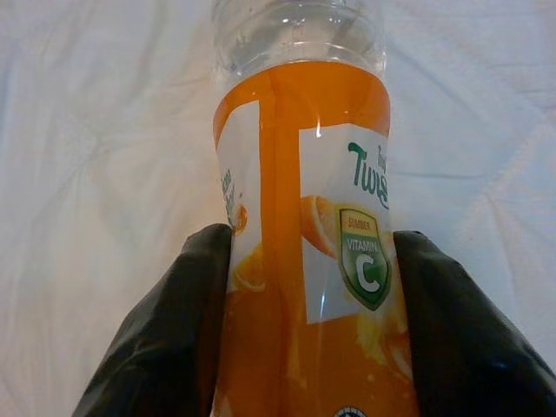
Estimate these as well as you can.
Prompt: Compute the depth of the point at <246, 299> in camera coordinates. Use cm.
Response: Roughly 7.3cm.

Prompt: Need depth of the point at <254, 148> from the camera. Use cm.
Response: Roughly 8.5cm.

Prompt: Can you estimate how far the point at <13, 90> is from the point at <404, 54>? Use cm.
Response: Roughly 22.9cm.

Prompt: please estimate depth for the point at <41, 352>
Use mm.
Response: Roughly 162mm.

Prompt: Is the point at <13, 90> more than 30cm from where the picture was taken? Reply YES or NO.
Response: NO.

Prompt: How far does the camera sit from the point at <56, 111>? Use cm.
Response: Roughly 19.9cm.

